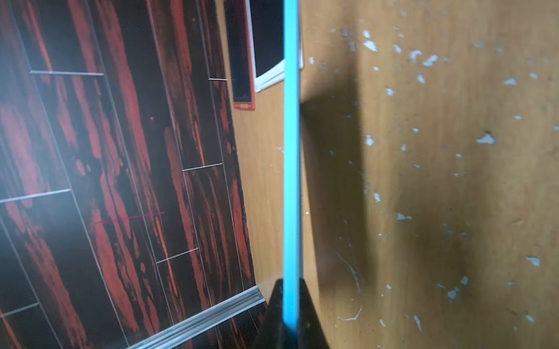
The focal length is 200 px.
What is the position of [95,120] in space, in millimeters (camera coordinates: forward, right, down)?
(442, -430, -118)

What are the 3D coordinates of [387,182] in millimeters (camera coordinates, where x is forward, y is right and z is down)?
(166, 86, 5)

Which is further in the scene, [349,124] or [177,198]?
[177,198]

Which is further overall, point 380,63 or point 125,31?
point 125,31

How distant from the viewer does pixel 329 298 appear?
0.896 ft

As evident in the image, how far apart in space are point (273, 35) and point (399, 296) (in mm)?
319

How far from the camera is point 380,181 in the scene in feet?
0.563

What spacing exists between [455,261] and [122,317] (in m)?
0.742

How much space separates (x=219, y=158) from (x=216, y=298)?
0.436 m

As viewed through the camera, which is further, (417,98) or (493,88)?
(417,98)

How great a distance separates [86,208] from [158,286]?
10.44 inches

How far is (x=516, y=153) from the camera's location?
101 mm

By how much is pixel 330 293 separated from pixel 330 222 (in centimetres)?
10.2

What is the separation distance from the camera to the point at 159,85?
0.492 m

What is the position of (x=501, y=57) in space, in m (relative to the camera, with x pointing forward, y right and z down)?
(0.099, 0.110, -0.057)

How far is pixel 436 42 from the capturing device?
121 millimetres

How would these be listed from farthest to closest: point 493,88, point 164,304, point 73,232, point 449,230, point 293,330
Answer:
point 164,304
point 73,232
point 449,230
point 493,88
point 293,330

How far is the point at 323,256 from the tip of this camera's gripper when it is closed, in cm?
18.6

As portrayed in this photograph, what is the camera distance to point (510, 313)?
114 millimetres

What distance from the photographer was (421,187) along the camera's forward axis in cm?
14.4

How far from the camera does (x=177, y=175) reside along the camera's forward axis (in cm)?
53.9

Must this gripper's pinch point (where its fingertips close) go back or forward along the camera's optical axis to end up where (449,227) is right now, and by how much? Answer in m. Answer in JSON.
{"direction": "forward", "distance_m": 0.038}

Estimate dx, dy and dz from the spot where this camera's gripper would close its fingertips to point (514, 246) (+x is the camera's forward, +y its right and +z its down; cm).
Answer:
(1.3, 12.7, -1.4)

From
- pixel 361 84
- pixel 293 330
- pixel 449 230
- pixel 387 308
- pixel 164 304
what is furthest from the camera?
pixel 164 304

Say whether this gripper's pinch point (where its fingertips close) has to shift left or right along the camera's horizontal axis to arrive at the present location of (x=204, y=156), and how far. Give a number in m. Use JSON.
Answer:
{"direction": "left", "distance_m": 0.235}

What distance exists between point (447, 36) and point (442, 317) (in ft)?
0.600

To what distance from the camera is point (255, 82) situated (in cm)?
34.3
